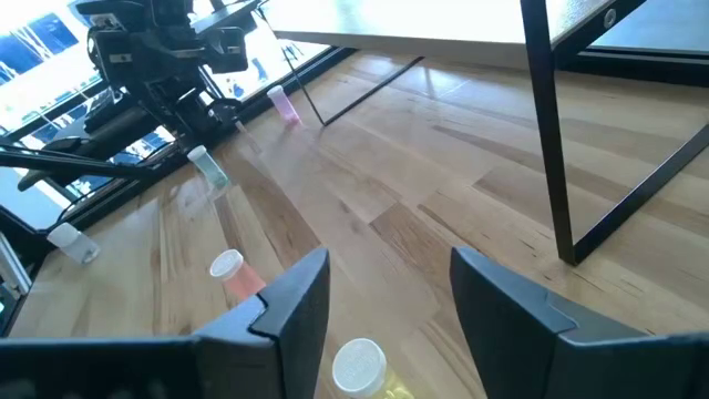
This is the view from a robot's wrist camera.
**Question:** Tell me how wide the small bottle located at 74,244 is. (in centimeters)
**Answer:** 3.8

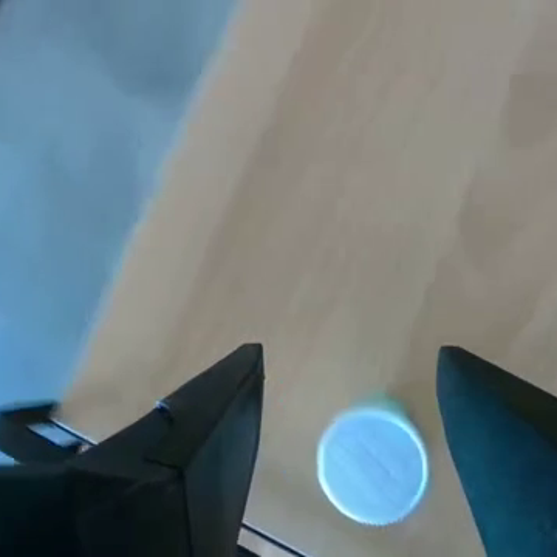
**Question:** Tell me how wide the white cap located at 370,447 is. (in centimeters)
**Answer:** 2.6

